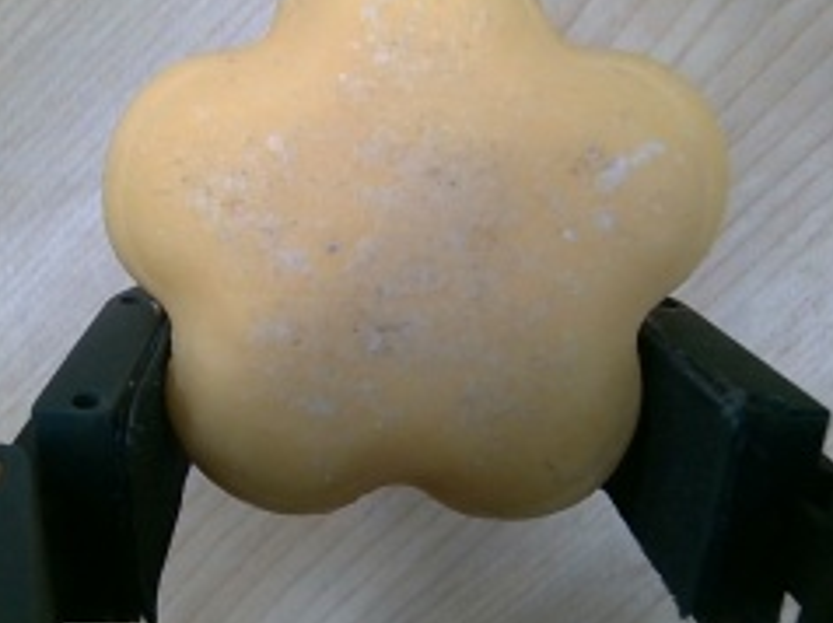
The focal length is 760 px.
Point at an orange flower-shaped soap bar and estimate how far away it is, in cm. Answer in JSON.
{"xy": [418, 187], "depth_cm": 6.1}
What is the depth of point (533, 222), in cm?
6.1
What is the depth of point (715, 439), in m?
0.07
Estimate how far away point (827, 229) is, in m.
0.14
